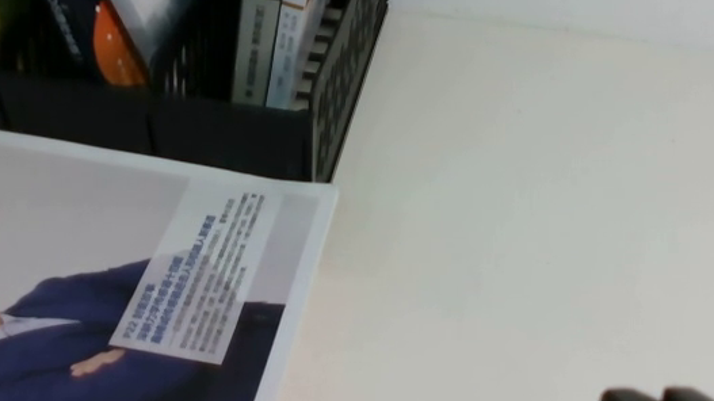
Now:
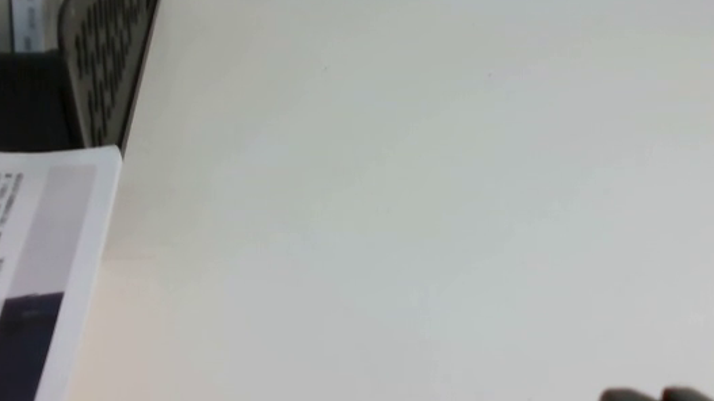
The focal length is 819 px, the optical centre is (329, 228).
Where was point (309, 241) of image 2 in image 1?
[476, 279]
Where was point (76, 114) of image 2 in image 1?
[311, 157]
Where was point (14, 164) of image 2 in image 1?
[259, 186]
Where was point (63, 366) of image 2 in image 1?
[279, 365]
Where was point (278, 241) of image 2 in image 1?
[450, 274]
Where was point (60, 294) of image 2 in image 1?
[282, 306]
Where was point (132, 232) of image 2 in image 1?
[334, 244]
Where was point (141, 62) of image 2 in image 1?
[361, 84]
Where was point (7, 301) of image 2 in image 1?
[245, 304]
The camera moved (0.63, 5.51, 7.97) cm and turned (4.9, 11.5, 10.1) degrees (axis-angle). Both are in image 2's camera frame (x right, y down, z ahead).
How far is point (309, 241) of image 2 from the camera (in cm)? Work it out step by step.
Same point in image 1: (476, 279)
Lens distortion: small
With the camera's turn undone = (476, 279) rotated by (-4.9, -11.5, -10.1) degrees = (324, 336)
Parallax in y = 336 − 241 = 95 px
Pixels from centre = 336 − 228 = 108 px
Depth = (focal length × move down − pixels from centre × move ahead) ÷ parallax = (819 × 5.51 − 108 × 7.97) ÷ 95 = (4512.69 − 860.76) ÷ 95 = 3651.93 ÷ 95 = 38.4 cm
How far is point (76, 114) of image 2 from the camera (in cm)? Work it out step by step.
Same point in image 1: (311, 157)
Lens distortion: small
With the camera's turn undone = (311, 157) rotated by (-4.9, -11.5, -10.1) degrees = (138, 245)
Parallax in y = 245 − 114 = 131 px
Pixels from centre = 245 − 228 = 17 px
Depth = (focal length × move down − pixels from centre × move ahead) ÷ parallax = (819 × 5.51 − 17 × 7.97) ÷ 131 = (4512.69 − 135.49) ÷ 131 = 4377.2 ÷ 131 = 33.4 cm
